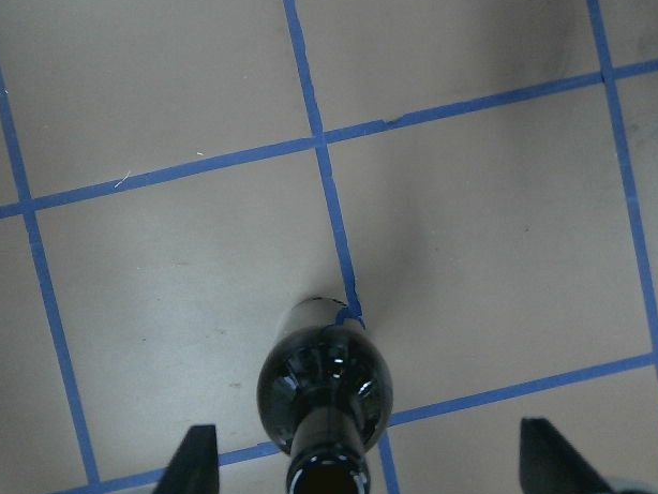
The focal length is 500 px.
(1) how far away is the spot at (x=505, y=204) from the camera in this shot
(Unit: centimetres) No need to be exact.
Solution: 41 cm
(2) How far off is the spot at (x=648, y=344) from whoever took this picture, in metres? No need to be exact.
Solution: 0.42 m
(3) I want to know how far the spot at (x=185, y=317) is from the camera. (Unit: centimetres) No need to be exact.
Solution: 41 cm
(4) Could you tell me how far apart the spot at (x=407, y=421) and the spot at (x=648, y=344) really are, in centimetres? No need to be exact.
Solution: 21 cm
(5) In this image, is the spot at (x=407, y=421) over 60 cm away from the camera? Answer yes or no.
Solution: no
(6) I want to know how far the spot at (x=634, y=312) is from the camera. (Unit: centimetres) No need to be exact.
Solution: 41 cm
